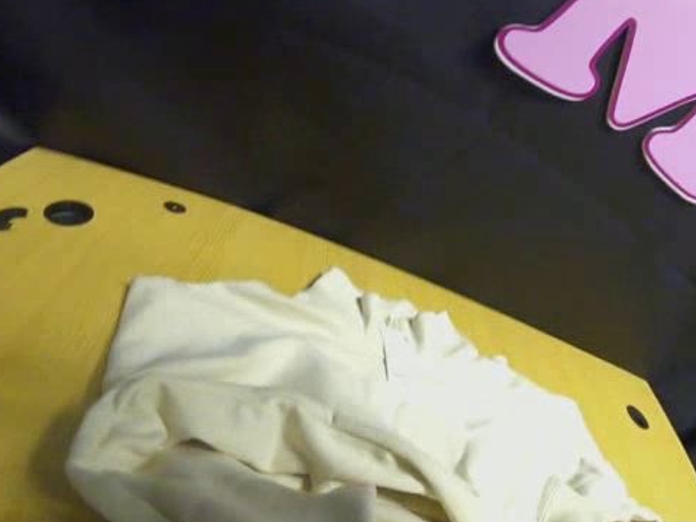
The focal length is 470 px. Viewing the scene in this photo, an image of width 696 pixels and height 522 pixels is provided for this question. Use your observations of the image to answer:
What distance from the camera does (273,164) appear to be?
1.712 feet

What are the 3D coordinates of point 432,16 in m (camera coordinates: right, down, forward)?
(0.074, -0.260, 0.368)

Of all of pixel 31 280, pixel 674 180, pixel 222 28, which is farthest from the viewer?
pixel 674 180

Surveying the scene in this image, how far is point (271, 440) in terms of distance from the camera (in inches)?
10.55

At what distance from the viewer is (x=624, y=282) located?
0.571 m

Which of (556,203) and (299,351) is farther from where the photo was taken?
(556,203)

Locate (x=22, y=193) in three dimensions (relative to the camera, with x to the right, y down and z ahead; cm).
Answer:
(-37.9, -11.4, 45.0)

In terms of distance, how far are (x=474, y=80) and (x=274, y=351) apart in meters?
0.339

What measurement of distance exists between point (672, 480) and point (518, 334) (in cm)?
35.5

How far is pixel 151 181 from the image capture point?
56.1 centimetres

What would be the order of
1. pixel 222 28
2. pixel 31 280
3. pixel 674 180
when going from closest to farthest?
pixel 31 280, pixel 222 28, pixel 674 180

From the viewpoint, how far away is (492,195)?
51.0 centimetres

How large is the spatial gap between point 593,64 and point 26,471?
1.912ft

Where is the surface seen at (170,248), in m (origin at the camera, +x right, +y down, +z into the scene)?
(-0.185, -0.021, 0.465)

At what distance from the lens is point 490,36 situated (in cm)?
37.4

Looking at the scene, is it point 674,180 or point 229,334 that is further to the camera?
point 674,180

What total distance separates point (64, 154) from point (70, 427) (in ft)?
1.566

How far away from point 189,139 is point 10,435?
0.400 m

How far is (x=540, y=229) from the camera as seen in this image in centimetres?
53.4

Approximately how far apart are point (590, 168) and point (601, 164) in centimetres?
1.4

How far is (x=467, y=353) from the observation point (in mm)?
505

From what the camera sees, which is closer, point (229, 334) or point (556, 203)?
point (229, 334)

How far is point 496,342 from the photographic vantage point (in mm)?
577
